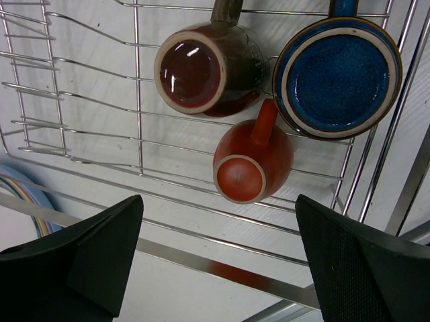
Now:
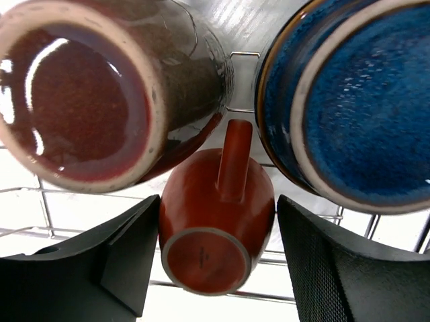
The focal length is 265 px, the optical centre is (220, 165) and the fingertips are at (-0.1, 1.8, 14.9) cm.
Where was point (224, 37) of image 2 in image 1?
[267, 47]
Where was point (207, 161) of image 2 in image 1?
[248, 122]
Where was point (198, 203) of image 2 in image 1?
[240, 142]
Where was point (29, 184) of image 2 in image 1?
[133, 135]
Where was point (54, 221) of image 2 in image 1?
[144, 163]
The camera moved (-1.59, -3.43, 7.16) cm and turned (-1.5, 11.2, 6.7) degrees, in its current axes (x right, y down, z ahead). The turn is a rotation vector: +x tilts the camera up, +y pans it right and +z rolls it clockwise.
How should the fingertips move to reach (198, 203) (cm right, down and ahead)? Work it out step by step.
Match in image 1: (240, 142)
Lens distortion: small
Corrected for the turn = (240, 142) rotated by (1.5, -11.2, -6.7) degrees = (185, 136)
Shift in y = 136 - 203 = -67 px
Pixels from centre = 136 - 165 = -29 px
Depth = (focal length × move down - pixels from centre × move ahead) / shift = (265 × (-3.43) - (-29) × 7.16) / (-67) = (-908.95 - (-207.64)) / (-67) = -701.31 / (-67) = 10.5 cm
Right of the camera = (x - centre x) × depth / focal length = (198 - 220) × 10.5 / 265 = -0.9 cm
Down from the camera = (y - centre y) × depth / focal length = (203 - 165) × 10.5 / 265 = 1.5 cm
Offset = (right, down, depth) - fingertips = (-0.9, 1.5, 10.5) - (-0.1, 1.8, 14.9) = (-0.8, -0.3, -4.4) cm
Between the fingers? no
